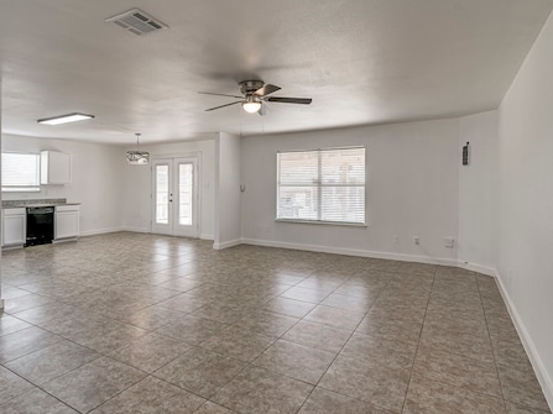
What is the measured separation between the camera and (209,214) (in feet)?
28.0

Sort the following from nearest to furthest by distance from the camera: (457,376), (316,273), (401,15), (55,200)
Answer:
1. (401,15)
2. (457,376)
3. (316,273)
4. (55,200)

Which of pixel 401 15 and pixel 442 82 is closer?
pixel 401 15

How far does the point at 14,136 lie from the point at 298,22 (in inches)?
296

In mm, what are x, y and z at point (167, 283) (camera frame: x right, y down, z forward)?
(-1534, 1061, 4742)

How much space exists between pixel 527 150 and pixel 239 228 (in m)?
5.67

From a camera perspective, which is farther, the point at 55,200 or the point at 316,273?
the point at 55,200

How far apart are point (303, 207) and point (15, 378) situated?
5673 millimetres

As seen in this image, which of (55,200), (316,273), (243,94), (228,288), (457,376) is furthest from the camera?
(55,200)

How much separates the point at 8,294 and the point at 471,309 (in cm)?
545

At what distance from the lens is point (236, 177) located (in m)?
7.75

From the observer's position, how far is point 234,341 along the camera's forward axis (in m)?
3.10

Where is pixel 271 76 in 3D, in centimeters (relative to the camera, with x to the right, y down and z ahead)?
(-6, -130, 339)

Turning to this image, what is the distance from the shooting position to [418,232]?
251 inches

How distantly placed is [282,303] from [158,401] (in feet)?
6.93

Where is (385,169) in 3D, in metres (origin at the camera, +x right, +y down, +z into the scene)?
(1.90, -0.68, 6.52)

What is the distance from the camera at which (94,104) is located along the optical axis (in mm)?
4381

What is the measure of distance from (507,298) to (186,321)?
3544 mm

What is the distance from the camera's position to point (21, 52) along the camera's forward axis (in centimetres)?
259

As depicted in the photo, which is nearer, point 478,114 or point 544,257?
point 544,257

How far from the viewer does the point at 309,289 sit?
4699 mm

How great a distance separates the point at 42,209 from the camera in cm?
709

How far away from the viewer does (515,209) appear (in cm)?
375
